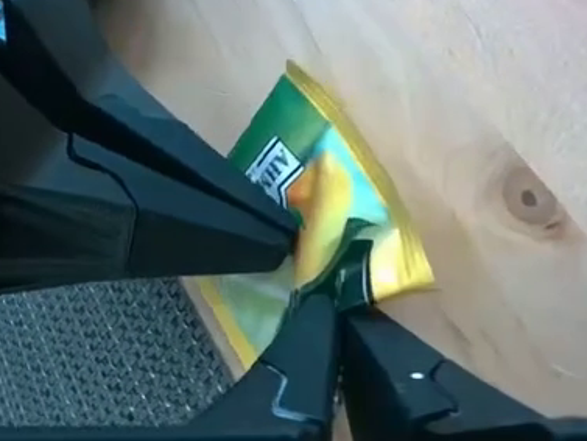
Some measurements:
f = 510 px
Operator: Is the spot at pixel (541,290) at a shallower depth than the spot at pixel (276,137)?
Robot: Yes.
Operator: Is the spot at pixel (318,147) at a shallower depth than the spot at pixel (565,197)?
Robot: No.
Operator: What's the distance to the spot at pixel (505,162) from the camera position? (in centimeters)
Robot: 10 cm.
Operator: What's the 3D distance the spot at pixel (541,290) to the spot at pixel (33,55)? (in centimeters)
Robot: 11 cm.
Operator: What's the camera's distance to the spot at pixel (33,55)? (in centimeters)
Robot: 10 cm.
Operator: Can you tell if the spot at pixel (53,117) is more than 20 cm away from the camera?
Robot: No.
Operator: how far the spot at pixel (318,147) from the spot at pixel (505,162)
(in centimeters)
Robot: 4 cm.
